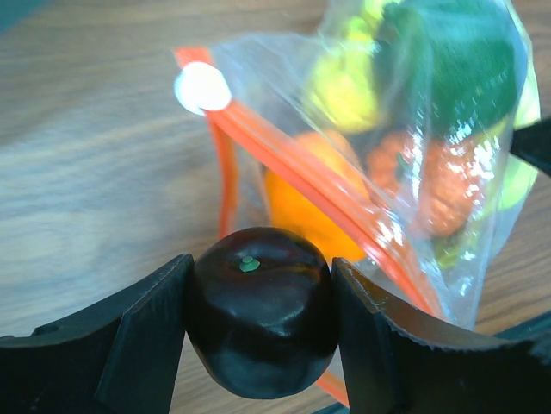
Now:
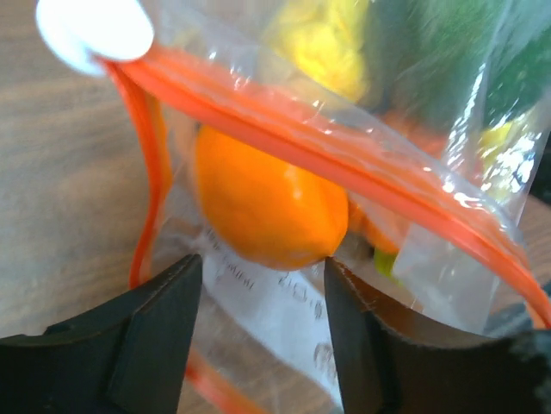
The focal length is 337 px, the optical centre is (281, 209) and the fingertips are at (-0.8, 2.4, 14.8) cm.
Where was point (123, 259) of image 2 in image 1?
[206, 241]
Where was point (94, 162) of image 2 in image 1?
[186, 171]
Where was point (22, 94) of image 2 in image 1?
[145, 128]
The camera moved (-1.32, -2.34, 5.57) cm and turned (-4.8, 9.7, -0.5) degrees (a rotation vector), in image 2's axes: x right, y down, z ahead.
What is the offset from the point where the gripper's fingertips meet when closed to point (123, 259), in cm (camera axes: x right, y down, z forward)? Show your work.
In image 1: (206, 241)
Lens distortion: small
Without the rotation = (206, 241) rotated by (4.8, -9.7, 0.5) degrees = (143, 213)
Shift in y = 213 - 259 = -46 px
Pixels from centre = 213 - 209 = 4 px
Depth = (focal length * move down - pixels from centre * move ahead) / shift = (337 * (-2.34) - 4 * 5.57) / (-46) = (-788.58 - 22.28) / (-46) = -810.86 / (-46) = 17.6 cm
Right of the camera = (x - centre x) * depth / focal length = (123 - 281) * 17.6 / 337 = -8.3 cm
Down from the camera = (y - centre y) * depth / focal length = (259 - 209) * 17.6 / 337 = 2.6 cm
Offset = (right, down, depth) - fingertips = (-8.3, 2.6, 17.6) - (-0.8, 2.4, 14.8) = (-7.5, 0.2, 2.8) cm
Is that point where the fingertips would close? no
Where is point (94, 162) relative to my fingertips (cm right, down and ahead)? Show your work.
In image 1: (186, 171)
Lens distortion: small, but there's too little parallax to triangulate reliably
Estimated depth: about 15.9 cm
Right of the camera = (x - centre x) * depth / focal length = (94 - 281) * 15.9 / 337 = -8.8 cm
Down from the camera = (y - centre y) * depth / focal length = (162 - 209) * 15.9 / 337 = -2.2 cm
Offset = (right, down, depth) - fingertips = (-8.8, -2.2, 15.9) - (-0.8, 2.4, 14.8) = (-8.0, -4.6, 1.1) cm
Is that point where the fingertips would close? no
